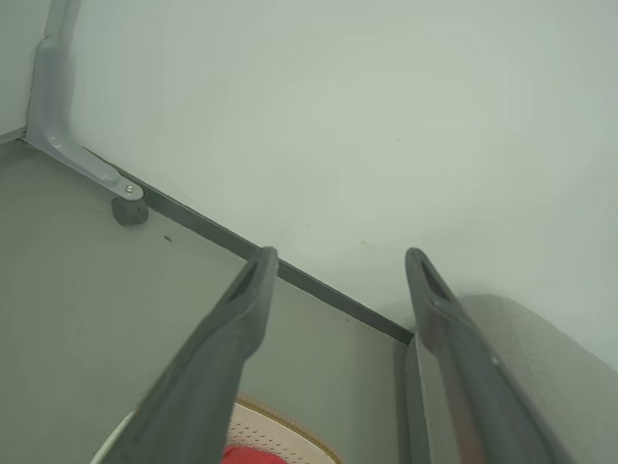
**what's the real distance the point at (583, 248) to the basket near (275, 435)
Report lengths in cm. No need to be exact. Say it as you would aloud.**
sixty-seven centimetres

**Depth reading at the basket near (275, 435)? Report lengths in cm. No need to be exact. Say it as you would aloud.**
forty-two centimetres

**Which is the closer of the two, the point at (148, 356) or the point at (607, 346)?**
the point at (148, 356)

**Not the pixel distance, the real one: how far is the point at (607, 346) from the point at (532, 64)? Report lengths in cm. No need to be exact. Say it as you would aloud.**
seventy-seven centimetres

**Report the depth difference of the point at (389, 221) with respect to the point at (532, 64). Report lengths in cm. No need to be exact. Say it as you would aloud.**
twenty centimetres

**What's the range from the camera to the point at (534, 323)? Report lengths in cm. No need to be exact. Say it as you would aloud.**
sixty-two centimetres

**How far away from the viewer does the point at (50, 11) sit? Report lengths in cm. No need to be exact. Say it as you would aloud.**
forty-nine centimetres

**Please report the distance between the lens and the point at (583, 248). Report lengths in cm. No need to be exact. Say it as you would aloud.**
sixty centimetres

